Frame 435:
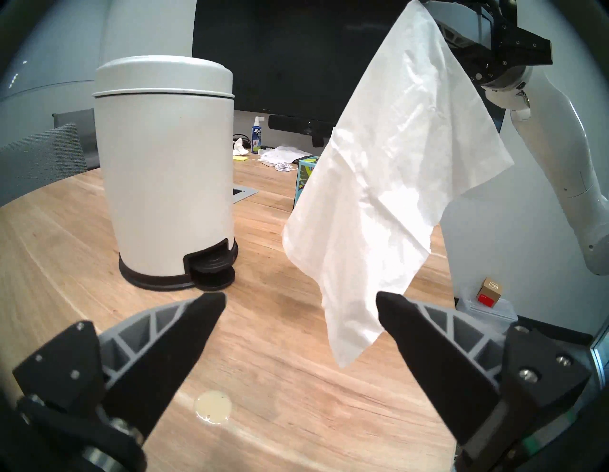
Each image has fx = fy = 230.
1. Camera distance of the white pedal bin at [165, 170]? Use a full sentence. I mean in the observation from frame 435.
The z-distance from the camera to the white pedal bin at [165, 170] is 22.7 cm.
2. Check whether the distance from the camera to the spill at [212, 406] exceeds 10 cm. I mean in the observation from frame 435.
yes
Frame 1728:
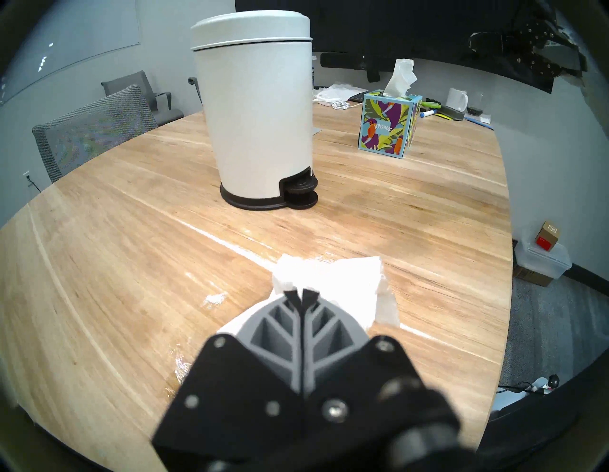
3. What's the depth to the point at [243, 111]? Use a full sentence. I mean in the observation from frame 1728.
In camera coordinates, the point at [243, 111] has a depth of 28.8 cm.
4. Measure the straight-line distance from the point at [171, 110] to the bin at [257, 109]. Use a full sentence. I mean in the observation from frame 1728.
Measured point to point, the point at [171, 110] and the bin at [257, 109] are 239.7 cm apart.
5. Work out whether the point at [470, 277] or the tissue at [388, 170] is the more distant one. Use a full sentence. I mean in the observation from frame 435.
Ranking the point at [470, 277] and the tissue at [388, 170] by depth, the farther comes out as the point at [470, 277].
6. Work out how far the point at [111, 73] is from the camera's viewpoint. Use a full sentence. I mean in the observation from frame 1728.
The camera sees the point at [111, 73] at a depth of 166.6 cm.
